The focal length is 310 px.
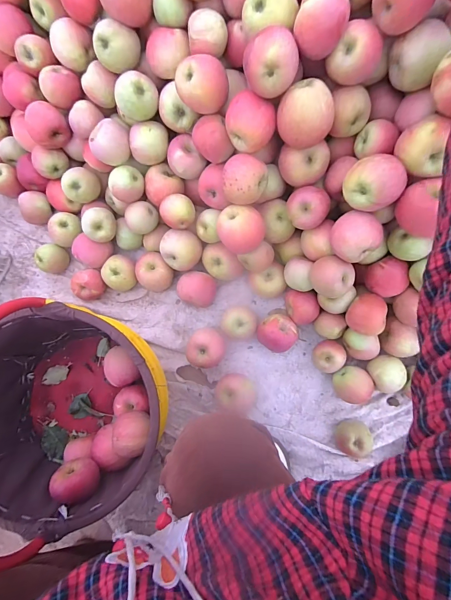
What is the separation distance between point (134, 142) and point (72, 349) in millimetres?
466

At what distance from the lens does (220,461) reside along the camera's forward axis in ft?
1.142

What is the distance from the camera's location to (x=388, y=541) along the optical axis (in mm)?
154

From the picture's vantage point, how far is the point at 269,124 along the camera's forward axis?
47.9cm

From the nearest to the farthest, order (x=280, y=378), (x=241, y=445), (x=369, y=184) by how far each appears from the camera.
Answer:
(x=241, y=445) → (x=369, y=184) → (x=280, y=378)

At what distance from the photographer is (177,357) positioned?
712mm

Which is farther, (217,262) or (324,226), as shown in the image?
(217,262)

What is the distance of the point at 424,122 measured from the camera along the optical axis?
16.92 inches

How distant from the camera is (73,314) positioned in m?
0.529

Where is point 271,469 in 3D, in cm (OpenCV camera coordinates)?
(5.4, 20.0, 36.3)

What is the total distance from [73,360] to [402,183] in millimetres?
729

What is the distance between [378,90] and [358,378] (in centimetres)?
50.8

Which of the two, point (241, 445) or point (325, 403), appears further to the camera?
point (325, 403)

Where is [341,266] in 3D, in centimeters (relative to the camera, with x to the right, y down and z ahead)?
(19.8, -5.6, 52.7)

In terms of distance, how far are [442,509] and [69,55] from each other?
2.594 ft

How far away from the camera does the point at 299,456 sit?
666 mm

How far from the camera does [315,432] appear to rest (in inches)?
26.28

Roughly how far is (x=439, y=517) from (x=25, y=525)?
2.043ft

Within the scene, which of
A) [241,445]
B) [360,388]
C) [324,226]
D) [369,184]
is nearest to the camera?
[241,445]

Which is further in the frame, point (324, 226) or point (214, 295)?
point (214, 295)

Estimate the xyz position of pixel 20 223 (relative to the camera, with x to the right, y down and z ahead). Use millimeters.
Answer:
(-506, -188, 772)

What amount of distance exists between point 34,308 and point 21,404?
0.958 feet

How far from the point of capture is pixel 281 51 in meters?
0.409
